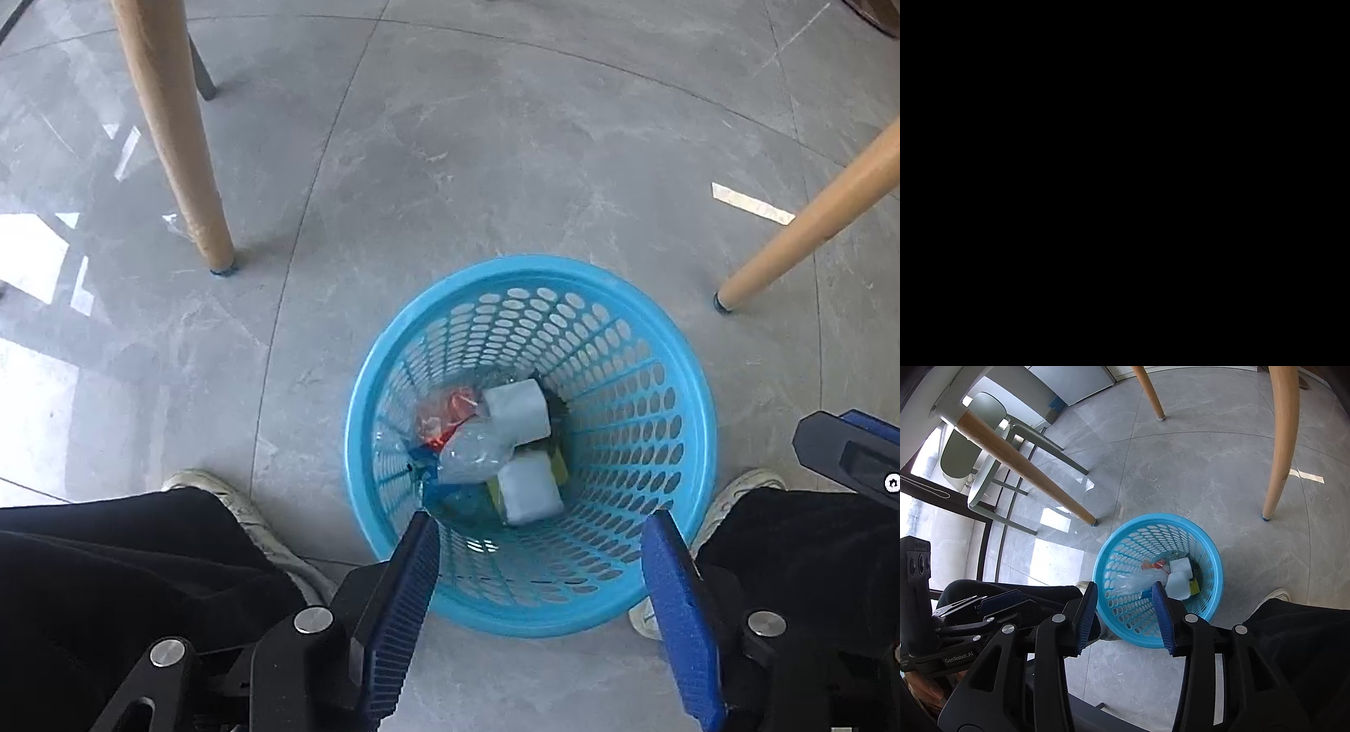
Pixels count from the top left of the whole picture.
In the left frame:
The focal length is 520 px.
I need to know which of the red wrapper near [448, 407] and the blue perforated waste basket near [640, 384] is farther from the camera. The red wrapper
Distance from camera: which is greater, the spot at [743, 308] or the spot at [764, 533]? The spot at [743, 308]
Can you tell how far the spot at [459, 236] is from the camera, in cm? About 62.6 centimetres
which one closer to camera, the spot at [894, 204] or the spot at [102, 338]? The spot at [102, 338]
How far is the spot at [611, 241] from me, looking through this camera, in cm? About 64.4 centimetres
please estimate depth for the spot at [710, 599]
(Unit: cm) About 7.8 centimetres
